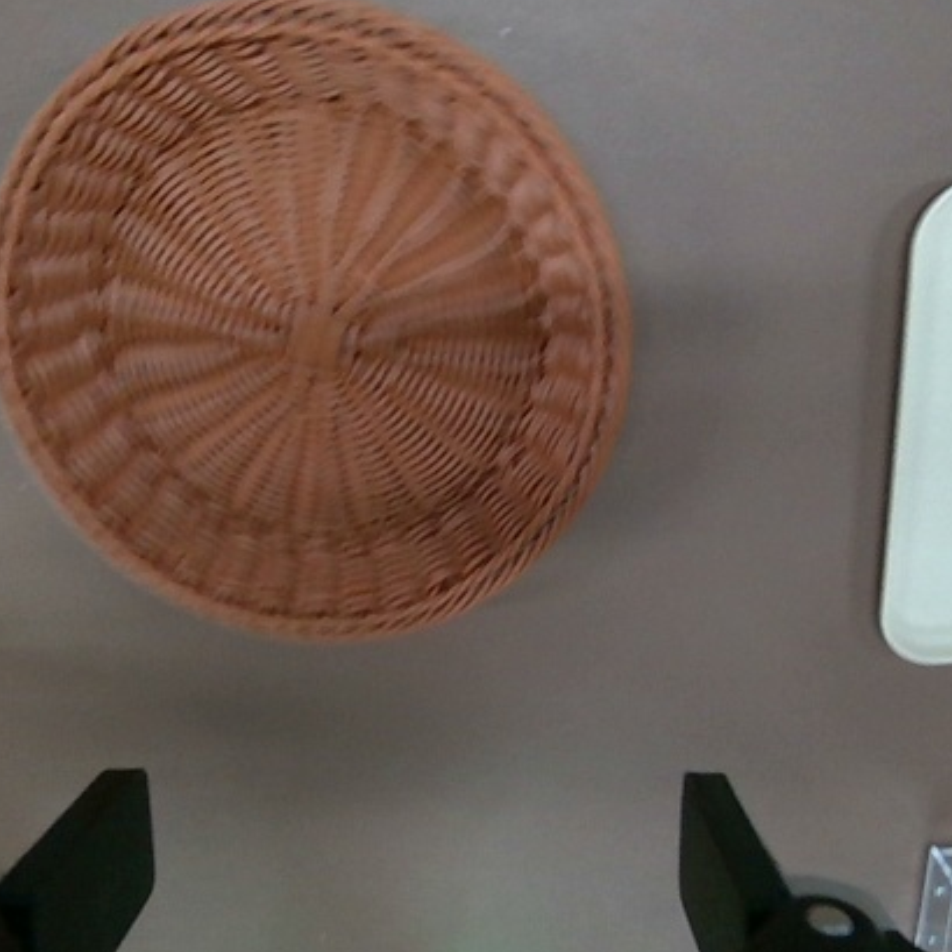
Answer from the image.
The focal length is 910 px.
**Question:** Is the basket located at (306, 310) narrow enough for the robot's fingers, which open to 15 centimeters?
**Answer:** no

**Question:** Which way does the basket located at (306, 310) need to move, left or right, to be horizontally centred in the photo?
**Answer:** right

